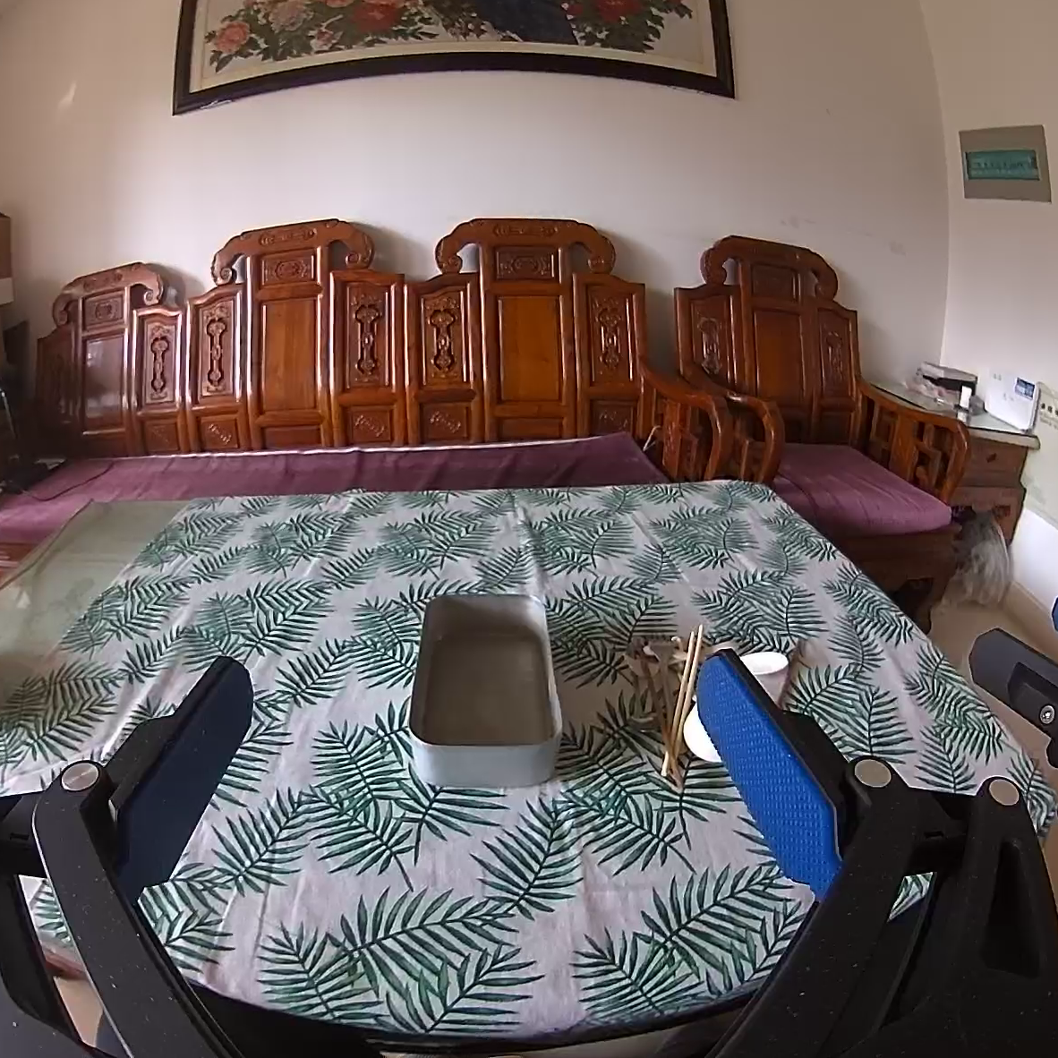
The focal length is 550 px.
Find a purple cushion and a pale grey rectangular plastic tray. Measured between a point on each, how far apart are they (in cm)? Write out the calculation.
Purple cushion: pixel (845, 494), depth ≈ 110.1 cm
Pale grey rectangular plastic tray: pixel (482, 704), depth ≈ 48.9 cm
Gap in the image plane ≈ 90.2 cm
Depth gap = 110.1 - 48.9 = 61.2 cm
Total distance = √(gap in the image plane² + depth gap²) = √(90.2² + 61.2²) = 109.0 cm
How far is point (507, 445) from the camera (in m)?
1.487
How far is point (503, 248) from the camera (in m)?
1.447
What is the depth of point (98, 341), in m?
1.492
